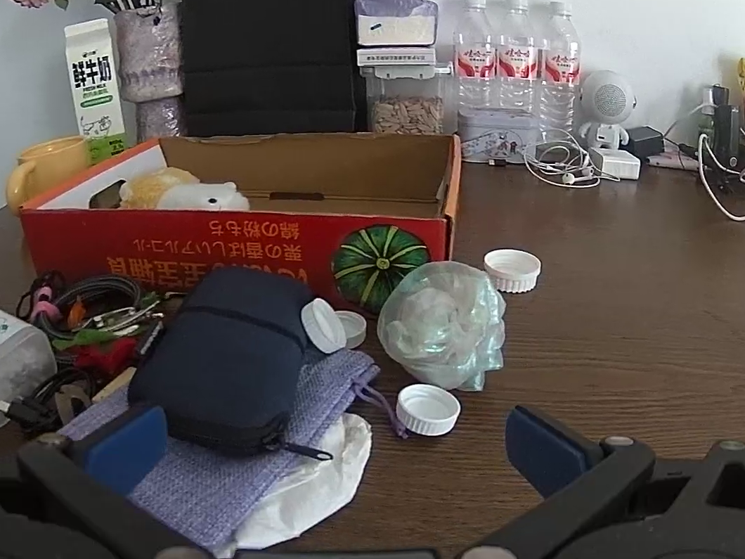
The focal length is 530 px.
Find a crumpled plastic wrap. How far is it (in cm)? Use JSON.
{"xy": [442, 326], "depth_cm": 24.2}
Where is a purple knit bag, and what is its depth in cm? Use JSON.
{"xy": [223, 473], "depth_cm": 19.8}
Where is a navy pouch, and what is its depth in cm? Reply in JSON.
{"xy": [230, 361], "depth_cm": 22.8}
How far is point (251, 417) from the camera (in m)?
0.21
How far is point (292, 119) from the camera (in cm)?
70.6
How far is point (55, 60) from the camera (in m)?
0.84
